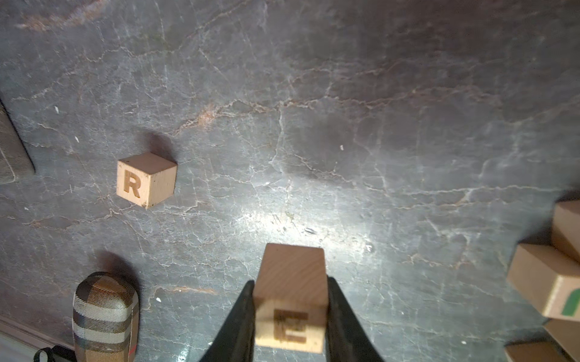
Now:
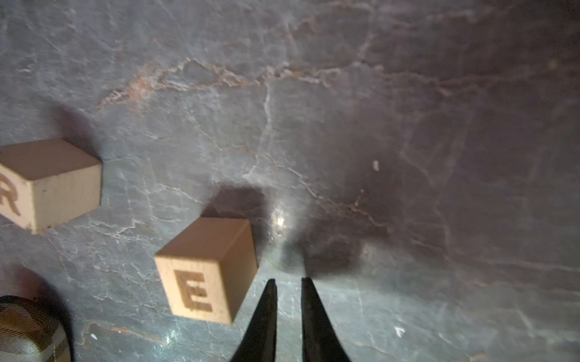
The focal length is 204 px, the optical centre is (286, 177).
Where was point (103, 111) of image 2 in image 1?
[180, 132]
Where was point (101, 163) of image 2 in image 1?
[176, 165]
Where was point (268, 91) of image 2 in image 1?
[281, 113]
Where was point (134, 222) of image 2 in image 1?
[197, 202]
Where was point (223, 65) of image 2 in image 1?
[255, 102]
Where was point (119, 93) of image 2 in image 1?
[192, 121]
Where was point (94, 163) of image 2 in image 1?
[174, 165]
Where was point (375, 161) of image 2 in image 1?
[341, 145]
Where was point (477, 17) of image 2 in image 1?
[377, 72]
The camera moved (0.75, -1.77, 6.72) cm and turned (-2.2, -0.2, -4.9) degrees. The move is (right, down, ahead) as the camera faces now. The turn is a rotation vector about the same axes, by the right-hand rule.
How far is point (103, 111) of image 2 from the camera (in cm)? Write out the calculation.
Match in image 1: (180, 132)
Lens distortion: small
With the camera's turn undone = (180, 132) rotated by (2.2, 0.2, 4.9) degrees = (184, 115)
Shift in x = 184 − 103 = 81 px
Pixels from centre = 184 − 286 = -102 px
Depth = (focal length × move right − pixels from centre × move ahead) ÷ shift = (204 × 0.75 − (-102) × 6.72) ÷ 81 = (153 − (-685.44)) ÷ 81 = 838.44 ÷ 81 = 10.4 cm
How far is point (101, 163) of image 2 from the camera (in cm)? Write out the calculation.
Match in image 1: (176, 165)
Lens distortion: small
With the camera's turn undone = (176, 165) rotated by (2.2, 0.2, 4.9) degrees = (178, 148)
Shift in x = 178 − 101 = 77 px
Pixels from centre = 178 − 286 = -108 px
Depth = (focal length × move right − pixels from centre × move ahead) ÷ shift = (204 × 0.75 − (-108) × 6.72) ÷ 77 = (153 − (-725.76)) ÷ 77 = 878.76 ÷ 77 = 11.4 cm
